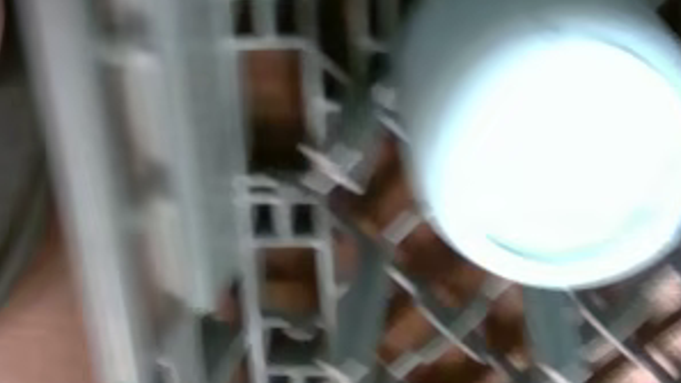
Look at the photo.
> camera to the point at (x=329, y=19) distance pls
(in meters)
Roughly 0.235 m from the viewpoint.
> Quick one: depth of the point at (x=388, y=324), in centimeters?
27.8 cm.
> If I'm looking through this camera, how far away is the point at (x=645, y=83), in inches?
It's 5.2 in away.
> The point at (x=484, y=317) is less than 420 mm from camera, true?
Yes.
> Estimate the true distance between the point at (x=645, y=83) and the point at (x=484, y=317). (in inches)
Somewhere around 5.9 in.
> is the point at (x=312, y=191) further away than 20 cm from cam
Yes.
